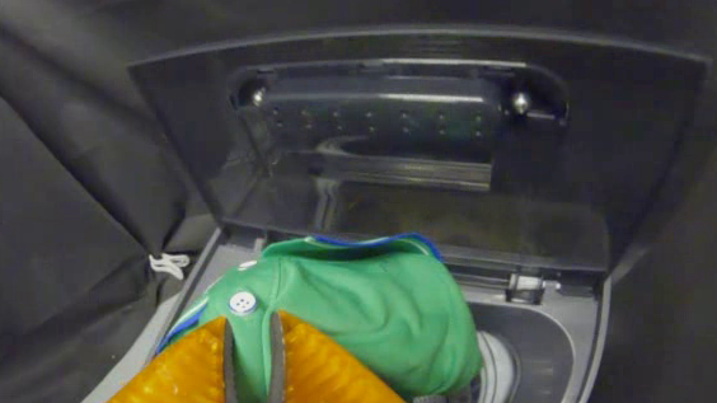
How much farther than the surface at (232, 151) is the surface at (286, 27) from the camera?
Answer:
approx. 23 centimetres
depth from camera for the surface at (284, 215)
Answer:
approx. 36 centimetres
The surface at (557, 19) from the surface at (23, 384), distance?
Answer:
approx. 173 centimetres
If I'm looking through this camera, how far away is the surface at (557, 19)?
Answer:
approx. 44 centimetres
distance camera the surface at (291, 26)
Answer:
approx. 52 centimetres
How far from the camera would you say the surface at (23, 384) is?
Answer:
approx. 89 centimetres
